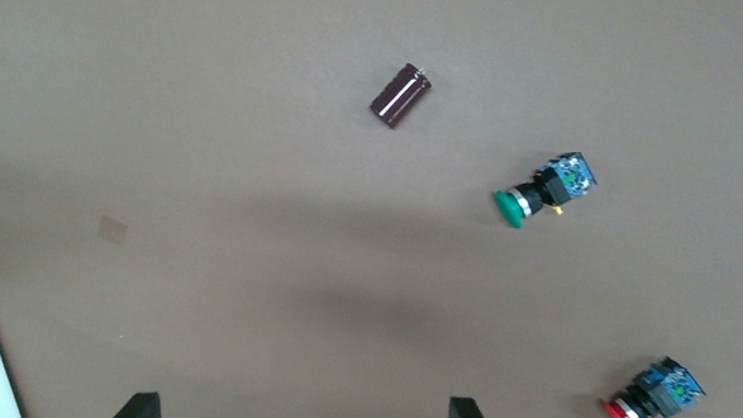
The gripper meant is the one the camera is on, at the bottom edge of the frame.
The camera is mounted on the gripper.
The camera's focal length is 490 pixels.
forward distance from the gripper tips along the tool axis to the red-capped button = 10.6 in.
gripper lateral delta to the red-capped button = Right: 11.7 in.
